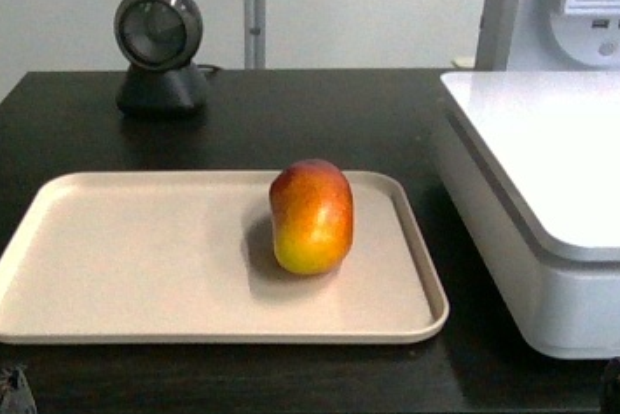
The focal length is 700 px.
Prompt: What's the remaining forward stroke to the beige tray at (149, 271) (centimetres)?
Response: 34.3 centimetres.

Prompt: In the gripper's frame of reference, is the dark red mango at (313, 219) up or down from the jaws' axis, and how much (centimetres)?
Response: 16.3 centimetres down.

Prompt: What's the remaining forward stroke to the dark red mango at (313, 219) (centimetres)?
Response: 33.5 centimetres.

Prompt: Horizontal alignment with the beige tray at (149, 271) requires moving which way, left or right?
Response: Left.

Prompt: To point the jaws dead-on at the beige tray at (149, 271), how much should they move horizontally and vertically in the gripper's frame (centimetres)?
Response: 8.0 centimetres left and 21.0 centimetres down.

